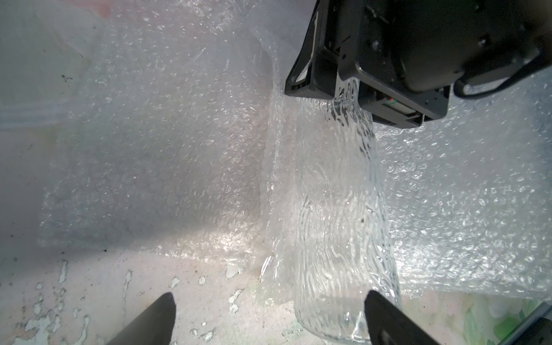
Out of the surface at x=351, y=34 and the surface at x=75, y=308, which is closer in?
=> surface at x=351, y=34
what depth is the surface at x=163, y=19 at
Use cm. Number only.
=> 18.4
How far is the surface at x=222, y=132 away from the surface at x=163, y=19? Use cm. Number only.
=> 11.3
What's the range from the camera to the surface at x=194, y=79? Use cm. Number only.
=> 18.8
